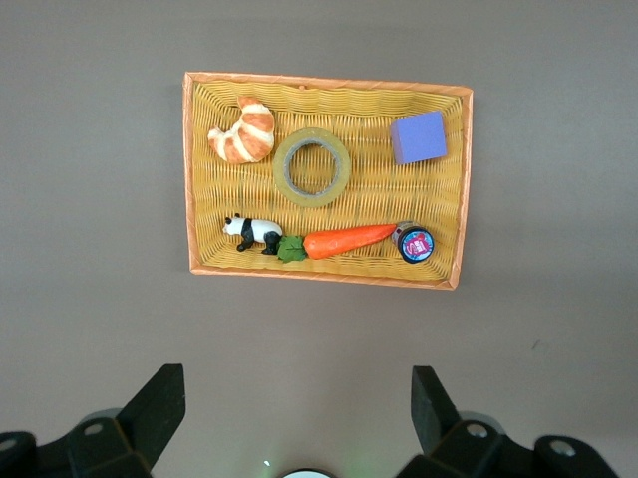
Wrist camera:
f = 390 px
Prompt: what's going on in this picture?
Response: a yellow wicker basket holding a toy croissant, a roll of tape, a purple-blue block, a toy panda, a carrot and a small round jar sits on a grey surface, with dark gripper fingers at the bottom.

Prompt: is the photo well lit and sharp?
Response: yes, the lighting is soft and fairly even and the objects look reasonably sharp.

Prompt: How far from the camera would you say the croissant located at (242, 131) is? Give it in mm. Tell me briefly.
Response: The estimated depth of the croissant located at (242, 131) from the camera is 547 mm.

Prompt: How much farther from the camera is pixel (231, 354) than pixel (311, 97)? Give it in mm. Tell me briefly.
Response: Pixel (231, 354) is more remote from the camera than pixel (311, 97) by 108 mm.

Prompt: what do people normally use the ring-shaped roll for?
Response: sticking or sealing things

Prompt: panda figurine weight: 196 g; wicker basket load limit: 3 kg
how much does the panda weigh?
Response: the panda figurine weighs 196 g.

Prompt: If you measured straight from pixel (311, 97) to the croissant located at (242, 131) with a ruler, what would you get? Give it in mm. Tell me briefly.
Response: From pixel (311, 97) to the croissant located at (242, 131) it is 110 mm.

